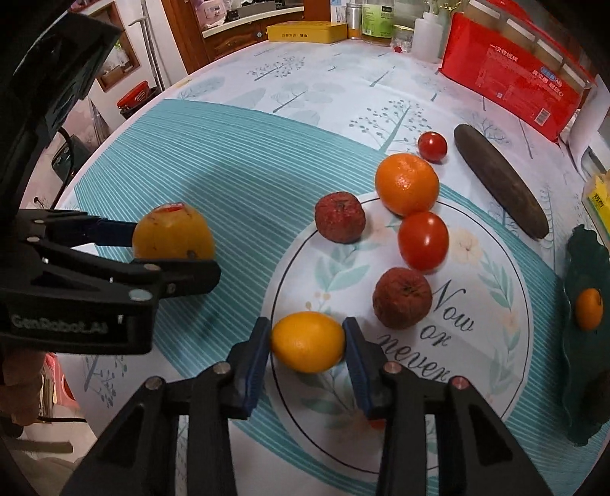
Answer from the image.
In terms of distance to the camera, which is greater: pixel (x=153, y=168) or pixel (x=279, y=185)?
Ranking pixel (x=153, y=168) and pixel (x=279, y=185) by depth, the farther comes out as pixel (x=153, y=168).
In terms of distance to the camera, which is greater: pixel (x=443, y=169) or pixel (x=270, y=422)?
Ranking pixel (x=443, y=169) and pixel (x=270, y=422) by depth, the farther comes out as pixel (x=443, y=169).
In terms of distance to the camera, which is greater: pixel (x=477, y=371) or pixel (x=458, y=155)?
Ranking pixel (x=477, y=371) and pixel (x=458, y=155) by depth, the farther comes out as pixel (x=458, y=155).
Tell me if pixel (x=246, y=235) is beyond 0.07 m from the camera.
yes
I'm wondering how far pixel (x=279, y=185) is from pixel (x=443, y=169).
Pixel (x=443, y=169) and pixel (x=279, y=185) sit about 0.143 m from each other.
